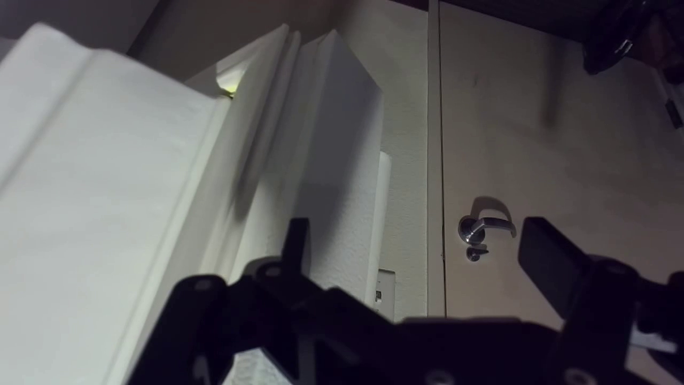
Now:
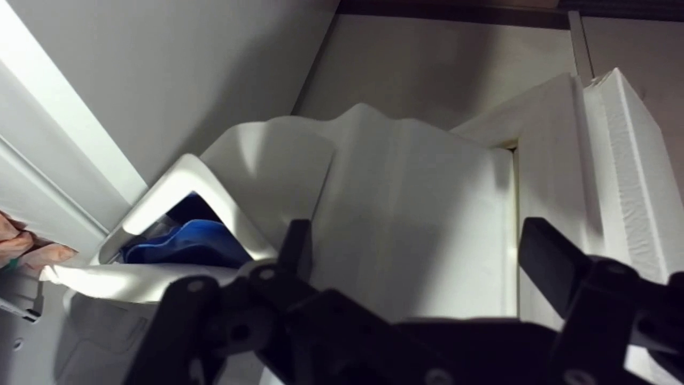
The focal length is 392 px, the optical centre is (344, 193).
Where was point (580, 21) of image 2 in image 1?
[438, 5]
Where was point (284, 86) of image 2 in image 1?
[119, 17]
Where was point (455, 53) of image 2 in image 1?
[322, 14]
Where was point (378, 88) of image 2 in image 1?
[238, 37]
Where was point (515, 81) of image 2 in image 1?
[374, 52]
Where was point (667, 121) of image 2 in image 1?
[489, 107]
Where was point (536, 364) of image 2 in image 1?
on the gripper
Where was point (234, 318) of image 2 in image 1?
on the gripper
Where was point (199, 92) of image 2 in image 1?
out of view
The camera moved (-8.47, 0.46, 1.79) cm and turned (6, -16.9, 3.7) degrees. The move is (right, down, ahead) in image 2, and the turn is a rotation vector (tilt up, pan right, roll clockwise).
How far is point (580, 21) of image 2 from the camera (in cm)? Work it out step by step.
Match in image 1: (438, 5)
Lens distortion: small
With the camera's turn undone = (438, 5) rotated by (-6, 16.9, -3.7) degrees = (553, 25)
Parallax in x = 553 - 580 = -27 px
Pixels from centre = 553 - 344 = 209 px
Depth = (focal length × move right - pixels from centre × move ahead) / parallax = (392 × (-8.47) - 209 × 1.79) / (-27) = (-3320.24 - 374.11) / (-27) = -3694.35 / (-27) = 136.8 cm
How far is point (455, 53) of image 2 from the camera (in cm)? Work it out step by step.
Match in image 1: (322, 14)
Lens distortion: small
With the camera's turn undone = (322, 14) rotated by (-6, 16.9, -3.7) degrees = (428, 56)
Parallax in x = 428 - 455 = -27 px
Pixels from centre = 428 - 344 = 84 px
Depth = (focal length × move right - pixels from centre × move ahead) / parallax = (392 × (-8.47) - 84 × 1.79) / (-27) = (-3320.24 - 150.36) / (-27) = -3470.6 / (-27) = 128.5 cm
